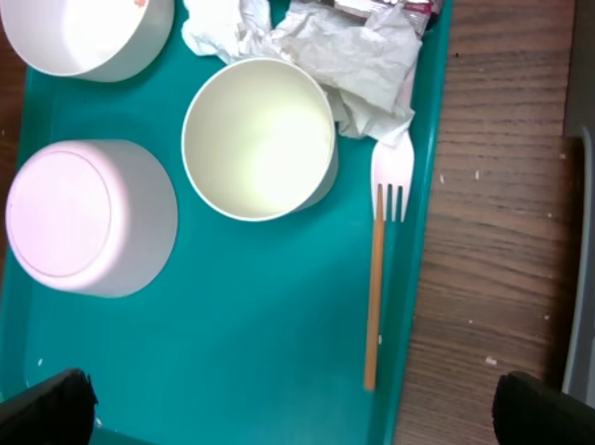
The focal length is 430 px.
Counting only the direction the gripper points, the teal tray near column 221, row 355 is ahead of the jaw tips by 16.4 centimetres.
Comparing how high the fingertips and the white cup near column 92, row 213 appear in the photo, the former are lower.
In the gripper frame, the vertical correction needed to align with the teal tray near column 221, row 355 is 12.7 centimetres down.
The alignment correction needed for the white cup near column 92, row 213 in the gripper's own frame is 12.6 centimetres left and 2.7 centimetres down.
